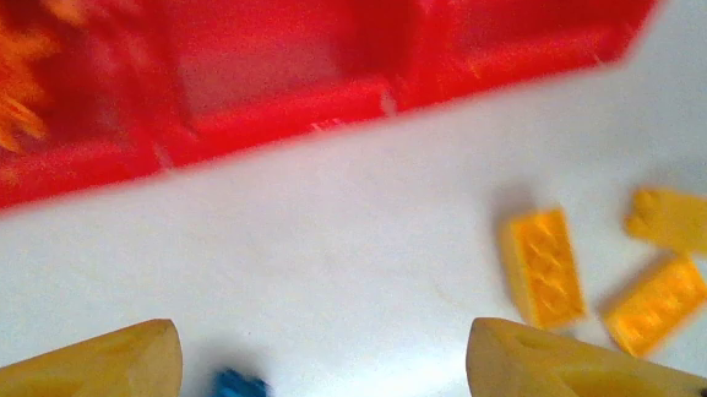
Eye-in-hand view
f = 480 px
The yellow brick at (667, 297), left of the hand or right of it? Right
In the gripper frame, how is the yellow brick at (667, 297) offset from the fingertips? 205 millimeters right, 121 millimeters down and 152 millimeters forward
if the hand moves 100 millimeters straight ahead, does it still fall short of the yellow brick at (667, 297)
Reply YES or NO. YES
